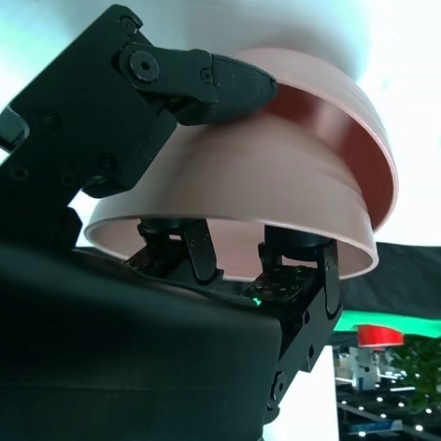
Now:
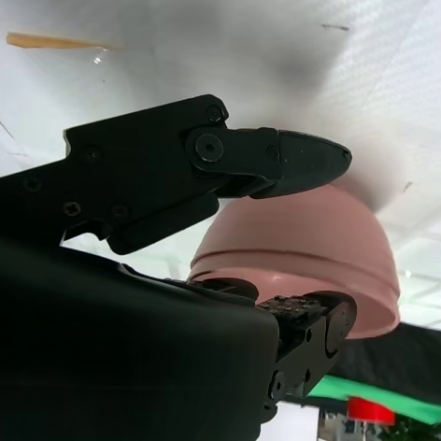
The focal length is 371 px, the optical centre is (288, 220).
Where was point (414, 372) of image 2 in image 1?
[415, 293]
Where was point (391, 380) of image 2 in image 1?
[394, 304]
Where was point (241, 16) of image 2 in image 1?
out of view
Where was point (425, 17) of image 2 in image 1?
out of view
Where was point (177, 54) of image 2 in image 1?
out of view
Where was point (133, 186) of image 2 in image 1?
moved
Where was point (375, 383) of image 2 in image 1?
[380, 309]
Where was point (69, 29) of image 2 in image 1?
out of view
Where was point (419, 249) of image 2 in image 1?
[407, 157]
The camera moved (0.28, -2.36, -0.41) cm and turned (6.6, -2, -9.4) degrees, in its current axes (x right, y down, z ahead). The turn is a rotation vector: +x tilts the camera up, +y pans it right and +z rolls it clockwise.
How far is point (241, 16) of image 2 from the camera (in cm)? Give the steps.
Match in image 1: out of view, so can't triangulate
Depth ≈ 12.9 cm
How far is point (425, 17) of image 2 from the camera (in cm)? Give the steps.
Match in image 1: out of view, so can't triangulate
Depth ≈ 12.1 cm
